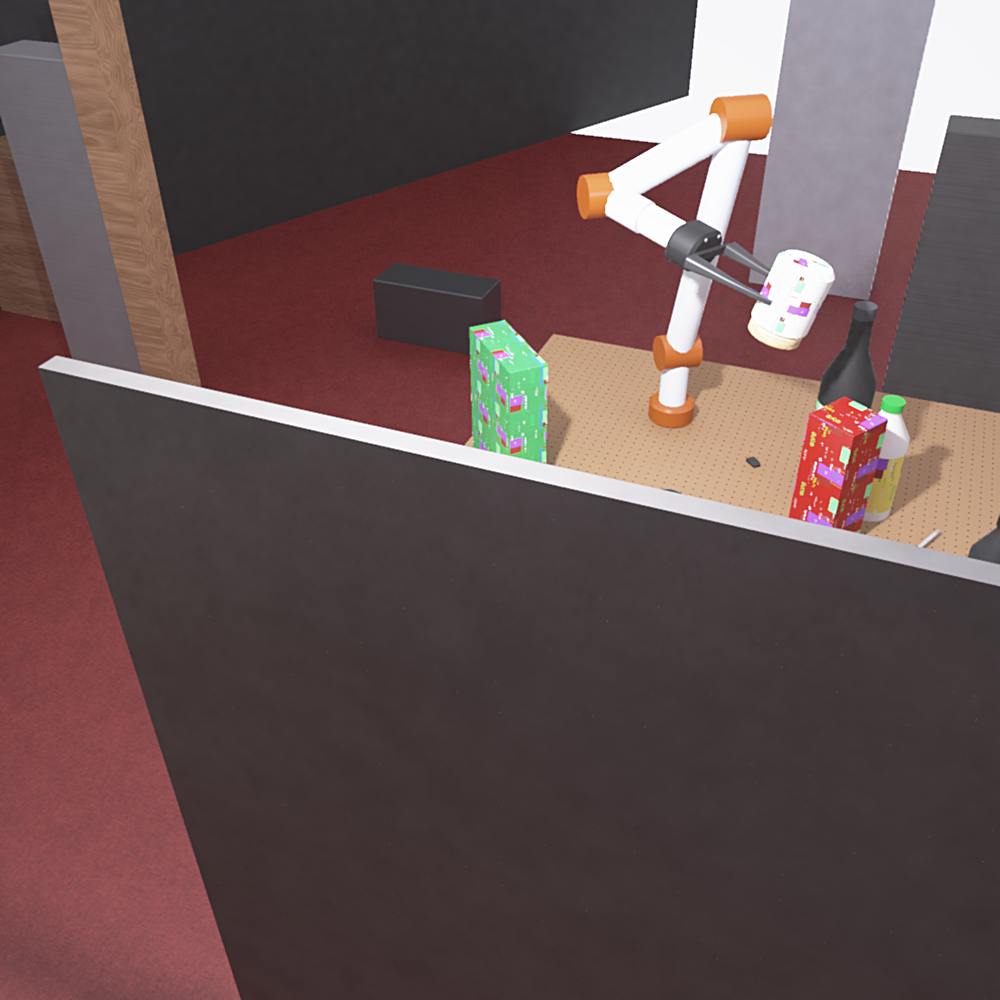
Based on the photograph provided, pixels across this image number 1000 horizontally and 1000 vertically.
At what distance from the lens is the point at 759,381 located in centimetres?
180.7

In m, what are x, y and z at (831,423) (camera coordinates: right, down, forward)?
(0.432, -0.100, 1.309)

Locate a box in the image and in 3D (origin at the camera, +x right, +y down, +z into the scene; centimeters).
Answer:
[507, 393], at (1.1, -15.2, 142.9)

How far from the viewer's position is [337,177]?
473.3cm

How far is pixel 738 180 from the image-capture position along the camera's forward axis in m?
1.363

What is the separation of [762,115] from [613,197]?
8.35 inches

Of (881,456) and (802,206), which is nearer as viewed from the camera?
(881,456)

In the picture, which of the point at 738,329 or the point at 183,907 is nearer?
the point at 183,907

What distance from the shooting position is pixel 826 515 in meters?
1.372

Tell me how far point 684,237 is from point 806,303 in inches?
7.06

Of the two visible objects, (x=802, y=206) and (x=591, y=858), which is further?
(x=802, y=206)

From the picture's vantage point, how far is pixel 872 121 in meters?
3.543

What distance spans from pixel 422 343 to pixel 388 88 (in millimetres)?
1766

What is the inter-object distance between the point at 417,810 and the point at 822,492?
736mm

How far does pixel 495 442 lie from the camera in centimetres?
153.1

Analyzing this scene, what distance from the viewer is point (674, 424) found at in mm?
1675

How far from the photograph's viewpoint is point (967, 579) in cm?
57.2

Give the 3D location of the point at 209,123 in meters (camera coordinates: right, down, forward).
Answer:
(-1.209, -1.567, 4.180)
